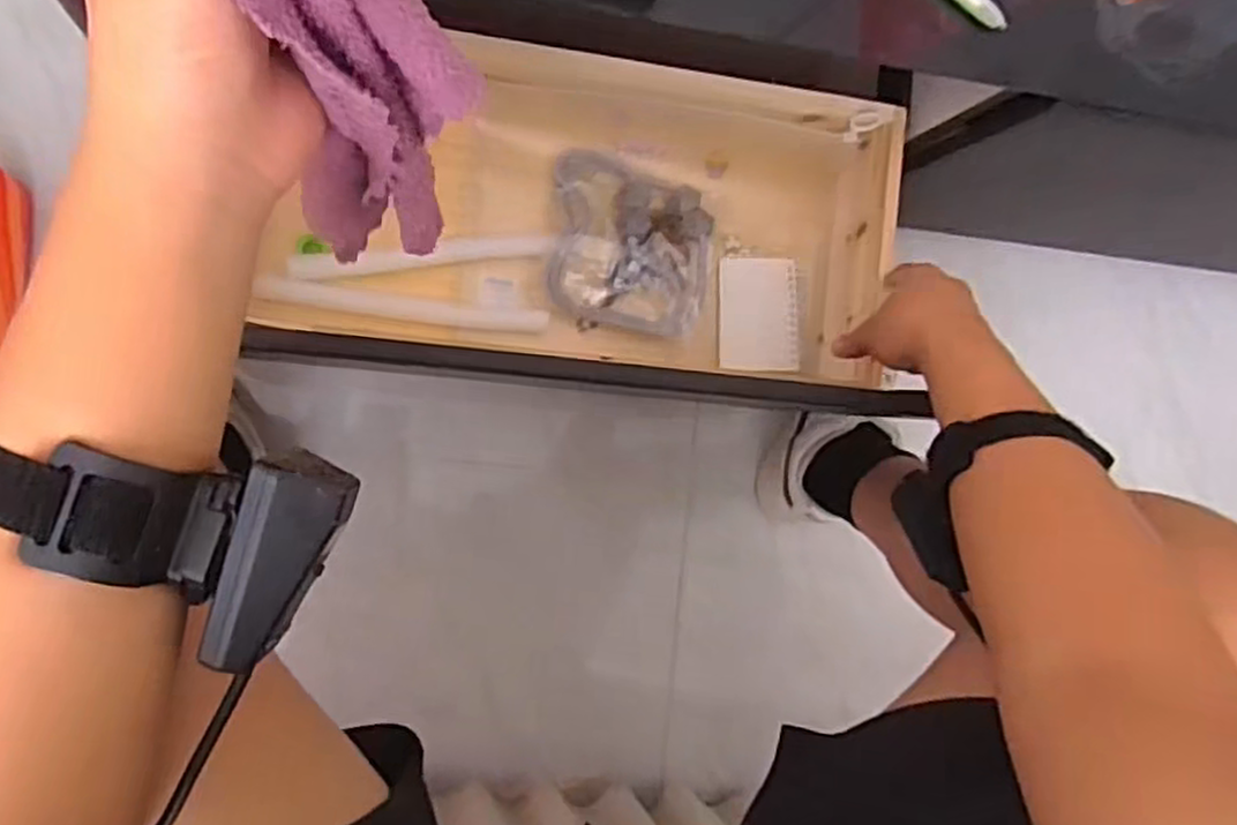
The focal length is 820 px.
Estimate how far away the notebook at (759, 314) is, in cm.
75.2
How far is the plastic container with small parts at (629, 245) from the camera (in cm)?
71.6
